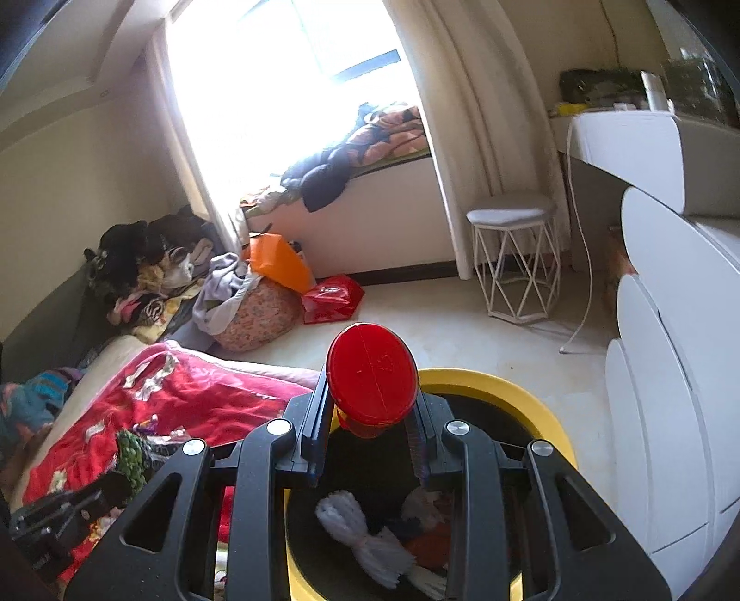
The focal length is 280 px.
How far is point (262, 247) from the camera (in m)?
1.489
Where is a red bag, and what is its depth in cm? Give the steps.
Pixel: (335, 299)
Edges: (302, 302), (363, 295)
Apparent span = sqrt((363 - 302)**2 + (302 - 295)**2) = 61 px
Actual span ~ 35.6 cm
Depth = focal length * actual span / apparent span = 280 * 35.6 / 61 = 163.4 cm
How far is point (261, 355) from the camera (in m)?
1.461
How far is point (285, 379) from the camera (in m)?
0.404
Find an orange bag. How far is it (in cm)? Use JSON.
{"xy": [273, 257], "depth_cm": 150.2}
